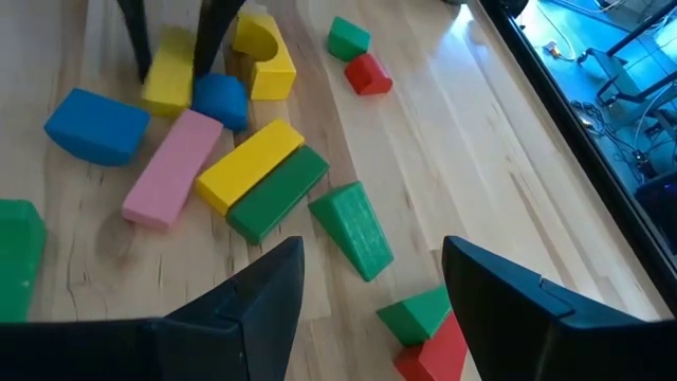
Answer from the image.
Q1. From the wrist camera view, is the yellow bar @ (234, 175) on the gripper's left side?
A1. Yep.

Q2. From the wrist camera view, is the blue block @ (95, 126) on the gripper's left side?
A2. Yep.

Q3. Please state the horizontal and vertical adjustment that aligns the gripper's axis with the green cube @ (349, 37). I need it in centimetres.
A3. Left: 0.7 centimetres, up: 7.7 centimetres.

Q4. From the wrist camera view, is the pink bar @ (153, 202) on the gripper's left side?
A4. Yep.

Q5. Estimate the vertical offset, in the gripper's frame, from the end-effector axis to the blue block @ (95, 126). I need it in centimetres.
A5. Up: 2.5 centimetres.

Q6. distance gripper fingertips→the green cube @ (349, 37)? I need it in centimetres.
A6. 25.5 centimetres.

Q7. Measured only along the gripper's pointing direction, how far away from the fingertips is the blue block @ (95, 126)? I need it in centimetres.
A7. 8.2 centimetres.

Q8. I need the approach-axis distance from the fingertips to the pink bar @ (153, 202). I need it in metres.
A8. 0.069 metres.

